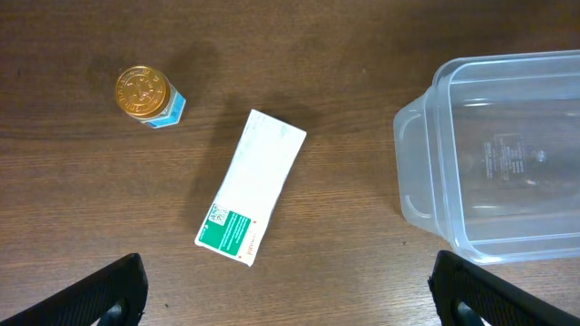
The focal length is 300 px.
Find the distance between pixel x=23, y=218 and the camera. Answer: 25.9 centimeters
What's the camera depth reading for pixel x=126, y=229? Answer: 26.4 centimeters
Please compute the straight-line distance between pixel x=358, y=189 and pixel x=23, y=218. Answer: 30.1 centimeters
